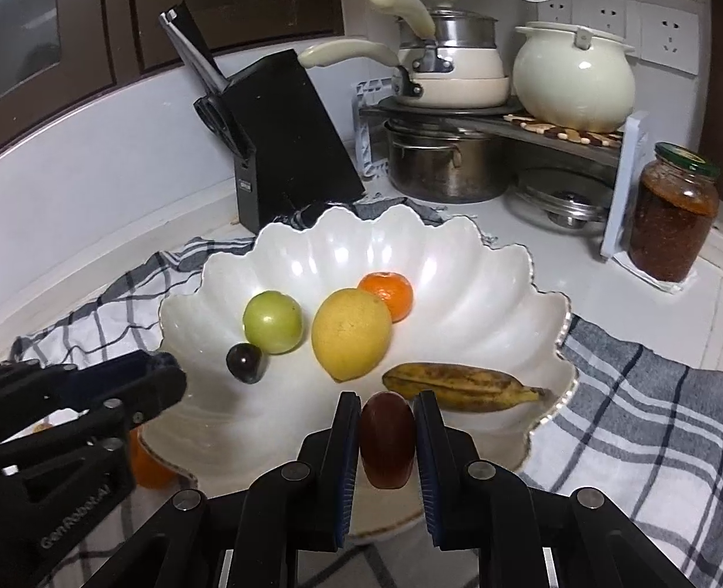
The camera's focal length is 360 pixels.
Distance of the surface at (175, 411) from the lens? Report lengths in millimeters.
201 mm.
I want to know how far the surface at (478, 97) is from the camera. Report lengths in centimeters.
40.2 cm.
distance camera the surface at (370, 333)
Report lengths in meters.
0.231 m.
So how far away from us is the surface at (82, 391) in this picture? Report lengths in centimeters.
12.5 cm.
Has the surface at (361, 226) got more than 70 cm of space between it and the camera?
No.
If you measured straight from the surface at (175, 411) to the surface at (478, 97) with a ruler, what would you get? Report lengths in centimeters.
46.9 cm.
